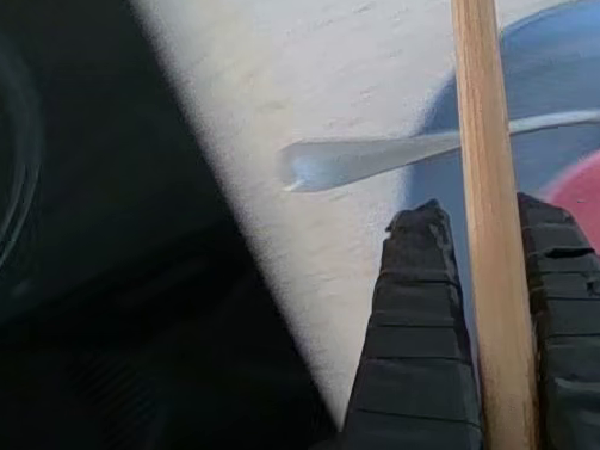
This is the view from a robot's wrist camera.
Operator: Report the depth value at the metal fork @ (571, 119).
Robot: Along the camera's viewing axis, the metal fork @ (571, 119) is 322 mm out.
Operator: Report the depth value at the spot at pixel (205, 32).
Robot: Along the camera's viewing axis, the spot at pixel (205, 32) is 381 mm out.
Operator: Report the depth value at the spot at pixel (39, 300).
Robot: Along the camera's viewing axis, the spot at pixel (39, 300) is 342 mm out.
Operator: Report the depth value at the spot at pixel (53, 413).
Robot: Along the camera's viewing axis, the spot at pixel (53, 413) is 323 mm out.
